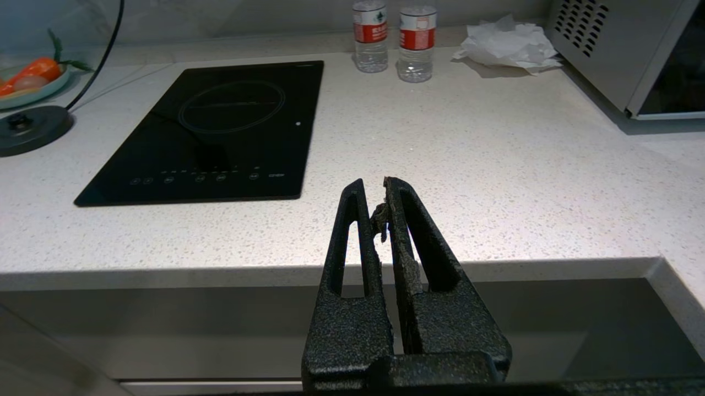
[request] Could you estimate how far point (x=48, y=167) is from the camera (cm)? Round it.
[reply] That's 54 centimetres.
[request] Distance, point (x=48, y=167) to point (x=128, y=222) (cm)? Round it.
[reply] About 23 centimetres, straight-line.
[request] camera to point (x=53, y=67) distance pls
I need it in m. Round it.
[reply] About 0.74 metres.
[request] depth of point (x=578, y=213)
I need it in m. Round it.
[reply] I'd estimate 0.41 metres.
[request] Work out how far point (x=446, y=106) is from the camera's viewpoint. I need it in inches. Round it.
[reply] Around 24 inches.
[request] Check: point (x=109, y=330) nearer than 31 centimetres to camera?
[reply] No.
